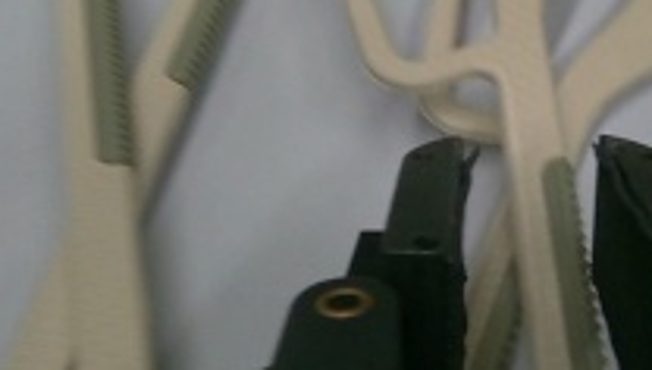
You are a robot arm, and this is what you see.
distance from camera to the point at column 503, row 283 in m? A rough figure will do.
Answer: The depth is 0.10 m.
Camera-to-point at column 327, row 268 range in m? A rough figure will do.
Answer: Depth: 0.13 m.
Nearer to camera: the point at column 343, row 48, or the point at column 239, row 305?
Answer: The point at column 239, row 305 is closest.
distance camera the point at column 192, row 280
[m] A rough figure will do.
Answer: That's 0.13 m.
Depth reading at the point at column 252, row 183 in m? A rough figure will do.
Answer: It's 0.14 m away.
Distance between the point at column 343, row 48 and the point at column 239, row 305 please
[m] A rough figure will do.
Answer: It comes to 0.06 m.
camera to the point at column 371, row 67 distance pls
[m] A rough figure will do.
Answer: The depth is 0.13 m.
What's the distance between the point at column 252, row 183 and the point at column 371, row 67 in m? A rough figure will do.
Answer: Close to 0.03 m.
